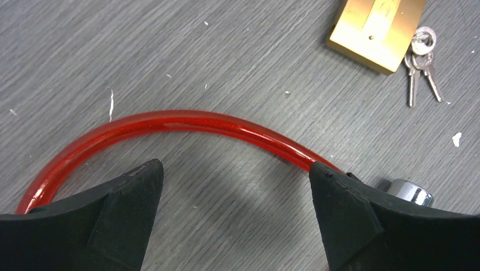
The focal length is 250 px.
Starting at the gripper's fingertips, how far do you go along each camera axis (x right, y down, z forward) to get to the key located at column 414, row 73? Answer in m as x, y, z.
[0.127, -0.064, 0.024]
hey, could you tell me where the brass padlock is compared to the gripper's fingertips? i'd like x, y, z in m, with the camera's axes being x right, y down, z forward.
[0.090, -0.090, 0.007]
